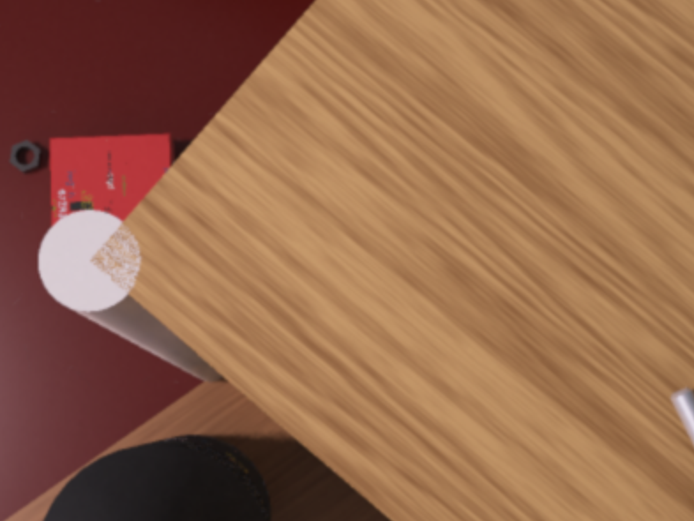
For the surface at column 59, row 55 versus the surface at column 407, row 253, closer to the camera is the surface at column 407, row 253.
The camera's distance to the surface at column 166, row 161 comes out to 25.9 in.
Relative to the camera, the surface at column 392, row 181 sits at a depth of 8.7 in.
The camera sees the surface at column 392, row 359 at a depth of 8.5 in.
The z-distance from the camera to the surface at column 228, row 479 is 17.0 in.
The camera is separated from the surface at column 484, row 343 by 8.6 in.
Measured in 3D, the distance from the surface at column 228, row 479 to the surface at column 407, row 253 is 9.2 in.
